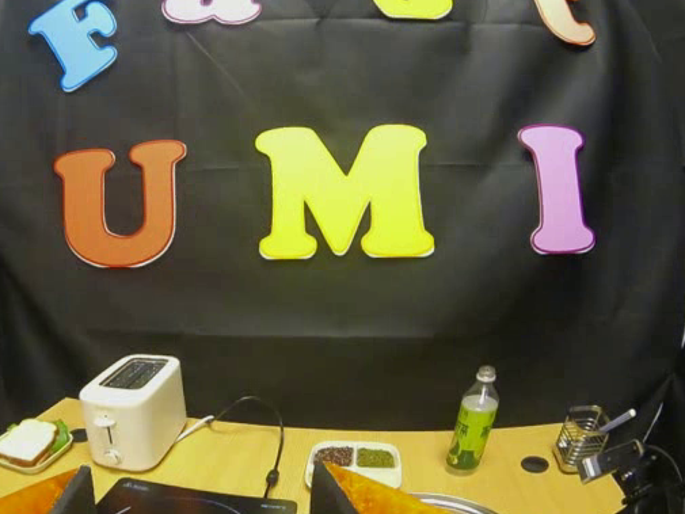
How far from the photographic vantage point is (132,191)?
80.1 cm

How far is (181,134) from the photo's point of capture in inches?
31.41

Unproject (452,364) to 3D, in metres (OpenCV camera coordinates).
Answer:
(0.237, 0.240, 0.856)

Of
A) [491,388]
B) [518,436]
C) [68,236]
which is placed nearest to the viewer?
[491,388]

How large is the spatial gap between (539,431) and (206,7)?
1188mm

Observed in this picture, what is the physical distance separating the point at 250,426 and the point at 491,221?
2.147ft

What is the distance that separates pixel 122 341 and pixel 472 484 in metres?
0.760

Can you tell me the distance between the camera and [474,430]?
58.8cm

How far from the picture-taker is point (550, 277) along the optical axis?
2.796ft

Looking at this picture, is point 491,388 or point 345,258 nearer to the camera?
point 491,388

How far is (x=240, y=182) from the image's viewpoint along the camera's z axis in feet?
2.664

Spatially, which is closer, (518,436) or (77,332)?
(518,436)

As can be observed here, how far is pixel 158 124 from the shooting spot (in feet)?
2.601

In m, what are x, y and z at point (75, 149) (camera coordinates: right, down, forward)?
(-0.559, -0.282, 0.787)

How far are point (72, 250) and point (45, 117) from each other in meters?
0.371

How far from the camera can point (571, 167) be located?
2.736 feet

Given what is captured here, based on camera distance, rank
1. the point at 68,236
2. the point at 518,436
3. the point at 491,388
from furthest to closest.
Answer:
the point at 68,236, the point at 518,436, the point at 491,388

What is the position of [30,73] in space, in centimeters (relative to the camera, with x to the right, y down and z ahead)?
(-70.1, -53.7, 76.1)

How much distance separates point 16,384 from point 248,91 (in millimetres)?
979

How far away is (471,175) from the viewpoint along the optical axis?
0.831m

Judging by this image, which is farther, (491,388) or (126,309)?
(126,309)

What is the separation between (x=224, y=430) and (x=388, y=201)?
1.923ft

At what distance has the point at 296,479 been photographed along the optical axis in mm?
599
